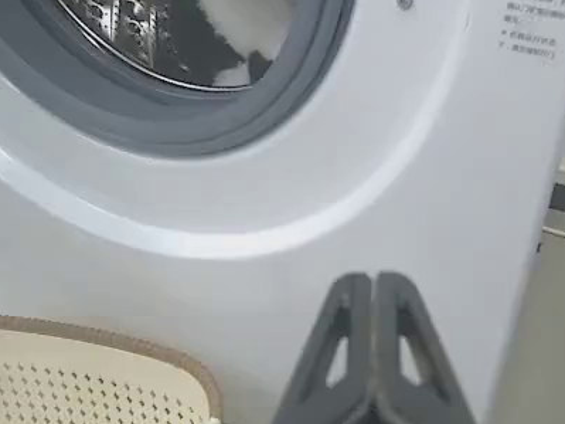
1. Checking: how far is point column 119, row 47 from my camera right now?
63.7 centimeters
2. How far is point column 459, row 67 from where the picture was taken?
36.3 centimeters
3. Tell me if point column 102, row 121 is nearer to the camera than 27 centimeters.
no
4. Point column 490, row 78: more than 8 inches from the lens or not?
yes
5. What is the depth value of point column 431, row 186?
41.2 centimeters
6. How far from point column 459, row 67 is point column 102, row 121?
28.7 centimeters
